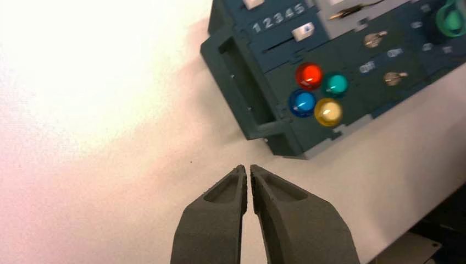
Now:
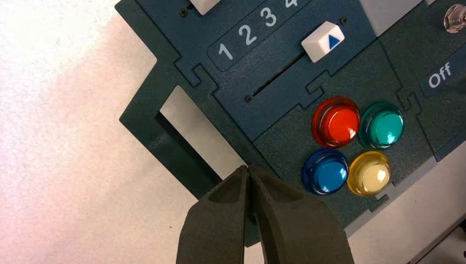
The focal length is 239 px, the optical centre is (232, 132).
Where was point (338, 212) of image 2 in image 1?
[310, 132]
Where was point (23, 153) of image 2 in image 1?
[117, 83]
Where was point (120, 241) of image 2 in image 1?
[153, 162]
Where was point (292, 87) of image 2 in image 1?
[287, 52]
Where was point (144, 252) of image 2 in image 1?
[167, 177]
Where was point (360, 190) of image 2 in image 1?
[323, 117]
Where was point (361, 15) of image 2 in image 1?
[322, 27]
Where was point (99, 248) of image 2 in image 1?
[137, 164]
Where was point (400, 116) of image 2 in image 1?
[344, 78]
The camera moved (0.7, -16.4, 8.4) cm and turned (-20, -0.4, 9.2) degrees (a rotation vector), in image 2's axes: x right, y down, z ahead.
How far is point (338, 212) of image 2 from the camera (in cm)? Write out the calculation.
In image 1: (310, 132)
Lens distortion: small
With the camera's turn undone = (310, 132) rotated by (20, 0.4, -9.2) degrees = (310, 31)
Disparity in y = 31 - 212 = -181 px
Pixels from centre = 31 - 132 = -101 px
Depth = (focal length * move down - pixels from centre * move ahead) / disparity = (239 * (-16.4) - (-101) * 8.4) / (-181) = (-3919.6 - (-848.4)) / (-181) = -3071.2 / (-181) = 17.0 cm
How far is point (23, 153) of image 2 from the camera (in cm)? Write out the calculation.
In image 1: (117, 83)
Lens distortion: small
With the camera's turn undone = (117, 83) rotated by (20, 0.4, -9.2) degrees = (90, 9)
Disparity in y = 9 - 153 = -144 px
Pixels from centre = 9 - 132 = -123 px
Depth = (focal length * move down - pixels from centre * move ahead) / disparity = (239 * (-16.4) - (-123) * 8.4) / (-144) = (-3919.6 - (-1033.2)) / (-144) = -2886.4 / (-144) = 20.0 cm
